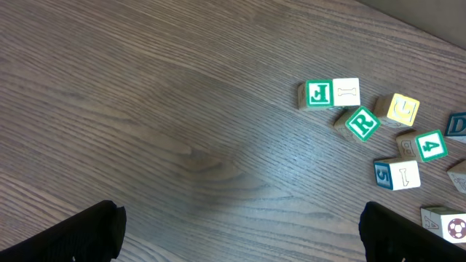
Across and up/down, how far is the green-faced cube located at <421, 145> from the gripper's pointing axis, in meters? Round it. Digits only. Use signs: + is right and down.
+0.20, +0.05
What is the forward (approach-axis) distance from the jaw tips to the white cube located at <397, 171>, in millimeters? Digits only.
138
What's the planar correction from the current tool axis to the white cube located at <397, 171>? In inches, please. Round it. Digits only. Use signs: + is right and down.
+7, +3
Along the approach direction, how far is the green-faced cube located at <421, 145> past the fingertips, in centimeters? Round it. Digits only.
15
